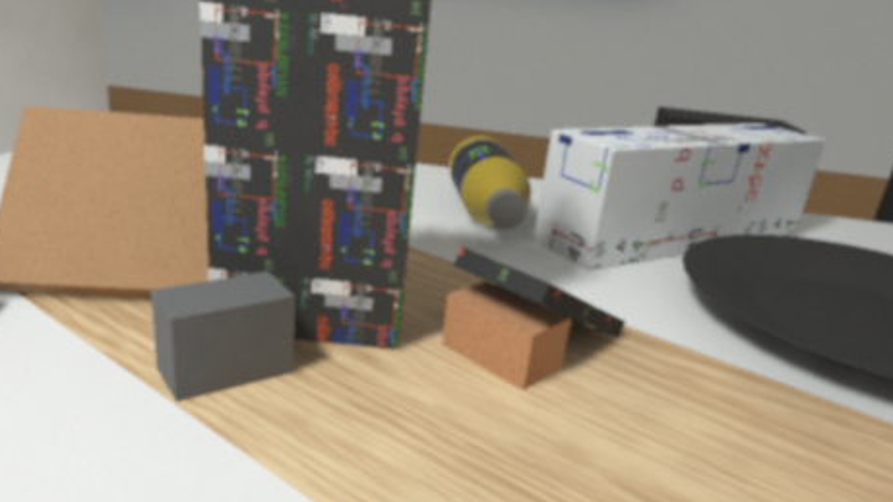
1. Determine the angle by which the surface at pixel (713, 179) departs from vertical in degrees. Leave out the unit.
0
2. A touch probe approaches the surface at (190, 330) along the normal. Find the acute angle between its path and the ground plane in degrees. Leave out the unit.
0
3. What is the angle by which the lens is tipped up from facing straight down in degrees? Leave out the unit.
69
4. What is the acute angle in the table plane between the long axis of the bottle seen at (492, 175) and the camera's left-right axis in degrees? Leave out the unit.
83
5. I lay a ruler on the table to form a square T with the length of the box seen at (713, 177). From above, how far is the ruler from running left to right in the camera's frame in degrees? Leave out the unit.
55
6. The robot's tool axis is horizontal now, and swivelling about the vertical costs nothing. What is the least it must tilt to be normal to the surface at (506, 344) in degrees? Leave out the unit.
0
